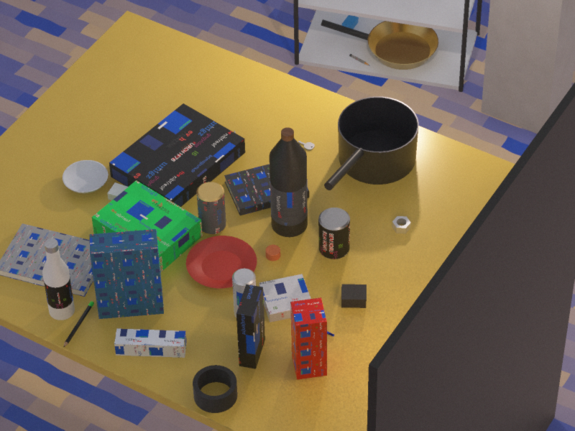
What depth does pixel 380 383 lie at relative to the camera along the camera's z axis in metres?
3.656

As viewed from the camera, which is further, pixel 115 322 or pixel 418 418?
pixel 115 322

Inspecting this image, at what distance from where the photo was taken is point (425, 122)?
19.910 feet

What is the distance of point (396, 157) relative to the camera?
14.842 feet

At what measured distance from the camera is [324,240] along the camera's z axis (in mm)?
4371

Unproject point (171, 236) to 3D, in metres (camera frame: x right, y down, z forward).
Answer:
(-0.275, 0.050, 4.389)

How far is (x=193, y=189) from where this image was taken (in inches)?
179.11

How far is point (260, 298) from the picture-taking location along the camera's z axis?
4.102 metres

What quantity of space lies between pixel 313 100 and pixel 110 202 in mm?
651

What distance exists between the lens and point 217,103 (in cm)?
479.5

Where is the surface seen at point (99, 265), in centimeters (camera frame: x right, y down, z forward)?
(-42.3, 11.2, 416.2)

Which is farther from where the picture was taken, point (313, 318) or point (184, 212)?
point (184, 212)

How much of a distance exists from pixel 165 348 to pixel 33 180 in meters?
0.674

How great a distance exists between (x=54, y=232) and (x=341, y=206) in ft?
2.298

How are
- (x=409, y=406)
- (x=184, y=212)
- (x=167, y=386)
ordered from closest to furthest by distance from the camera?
1. (x=409, y=406)
2. (x=167, y=386)
3. (x=184, y=212)

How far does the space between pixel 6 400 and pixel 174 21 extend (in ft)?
5.602

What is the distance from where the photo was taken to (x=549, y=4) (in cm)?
562.9
